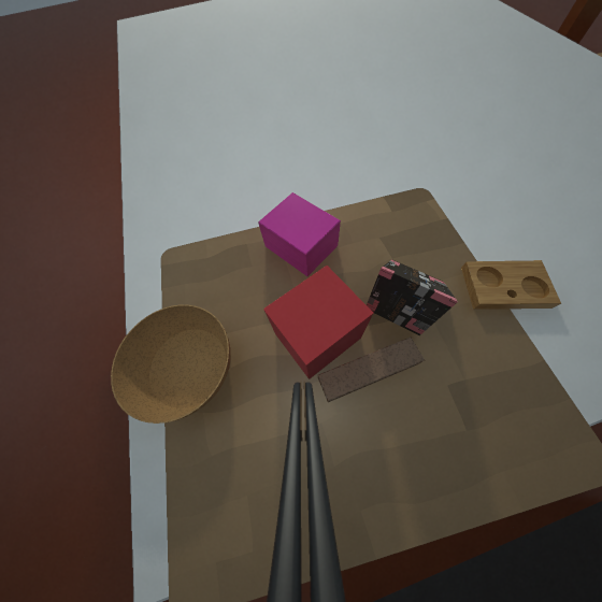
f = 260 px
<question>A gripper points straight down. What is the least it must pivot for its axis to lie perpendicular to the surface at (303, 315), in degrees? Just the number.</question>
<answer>0</answer>
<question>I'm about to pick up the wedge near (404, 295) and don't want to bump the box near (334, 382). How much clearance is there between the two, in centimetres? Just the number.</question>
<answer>1.4</answer>
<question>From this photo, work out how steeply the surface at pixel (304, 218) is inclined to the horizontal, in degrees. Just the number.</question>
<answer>0</answer>
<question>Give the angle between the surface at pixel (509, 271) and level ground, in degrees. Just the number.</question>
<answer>0</answer>
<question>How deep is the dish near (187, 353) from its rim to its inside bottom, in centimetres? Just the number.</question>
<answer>3.5</answer>
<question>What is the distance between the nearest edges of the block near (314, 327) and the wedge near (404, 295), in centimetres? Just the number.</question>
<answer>2.6</answer>
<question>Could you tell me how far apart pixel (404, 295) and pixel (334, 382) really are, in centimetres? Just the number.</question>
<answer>9.8</answer>
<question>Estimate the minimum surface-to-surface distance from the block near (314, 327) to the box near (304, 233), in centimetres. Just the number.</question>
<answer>3.4</answer>
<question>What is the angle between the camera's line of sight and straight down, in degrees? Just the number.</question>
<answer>26</answer>
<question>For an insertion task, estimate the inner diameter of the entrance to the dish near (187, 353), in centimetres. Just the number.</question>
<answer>10.4</answer>
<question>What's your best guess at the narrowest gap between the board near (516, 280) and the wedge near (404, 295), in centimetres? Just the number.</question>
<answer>2.3</answer>
